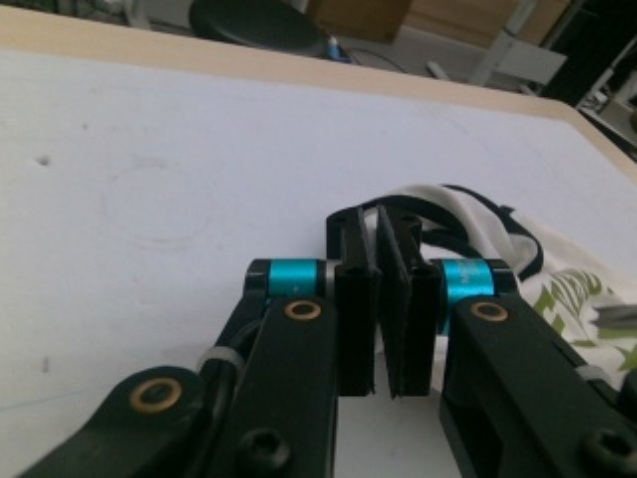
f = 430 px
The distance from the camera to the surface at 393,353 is 0.090 meters.
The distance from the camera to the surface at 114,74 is 0.262 meters.
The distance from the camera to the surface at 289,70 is 0.348 meters.
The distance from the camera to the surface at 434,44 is 2.620 meters.
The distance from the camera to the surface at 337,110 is 0.324 meters.
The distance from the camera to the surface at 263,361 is 0.062 meters.
